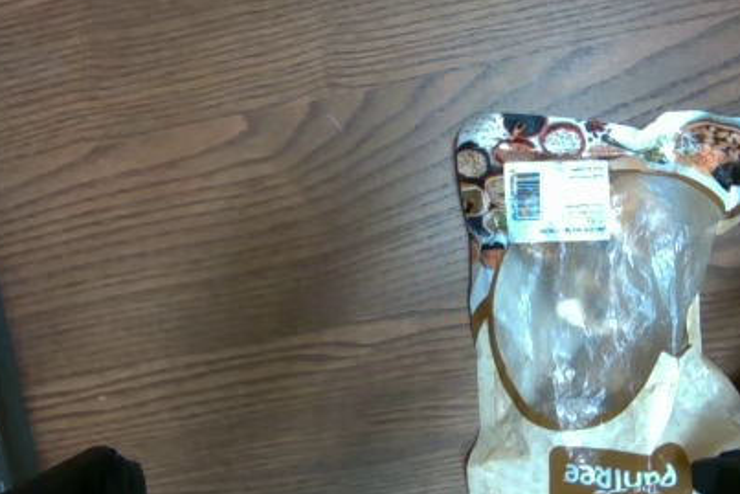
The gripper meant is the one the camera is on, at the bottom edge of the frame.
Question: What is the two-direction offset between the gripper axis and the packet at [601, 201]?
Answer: You'd move 8.7 centimeters right and 2.0 centimeters down.

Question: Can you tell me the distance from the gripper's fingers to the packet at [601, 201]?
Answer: 21.4 centimeters from the fingertips.

